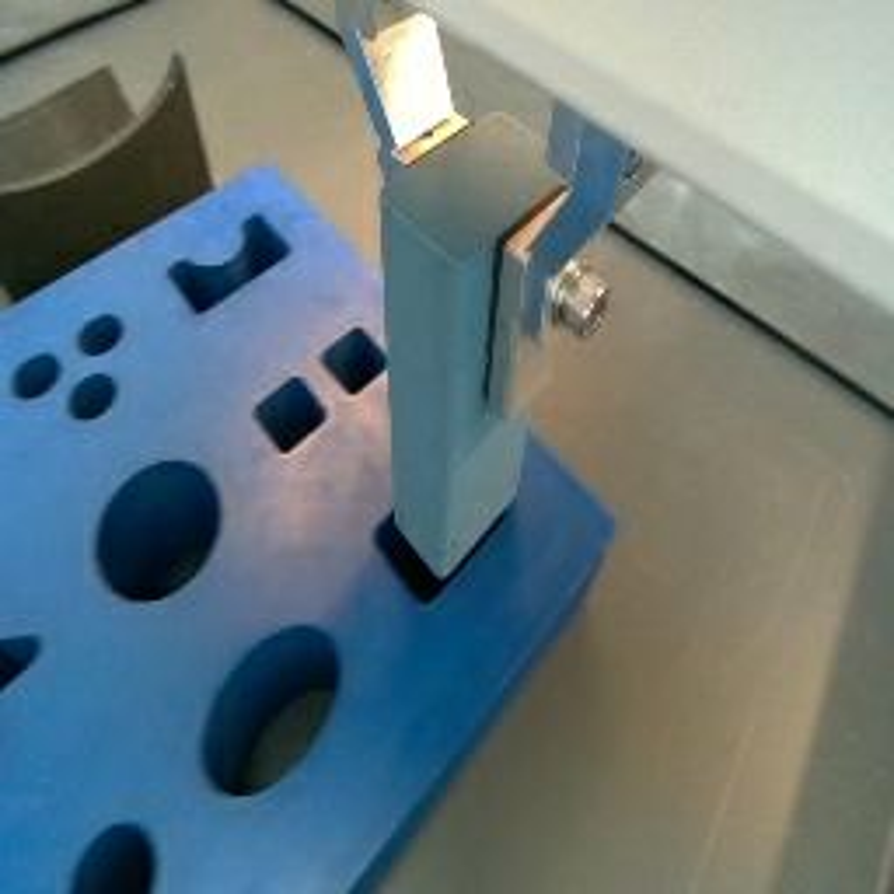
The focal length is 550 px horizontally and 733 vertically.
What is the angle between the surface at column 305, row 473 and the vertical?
approx. 90 degrees

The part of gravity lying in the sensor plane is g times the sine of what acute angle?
approx. 36 degrees

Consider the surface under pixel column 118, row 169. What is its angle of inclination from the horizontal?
approx. 88 degrees

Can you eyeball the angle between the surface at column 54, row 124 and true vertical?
approx. 45 degrees

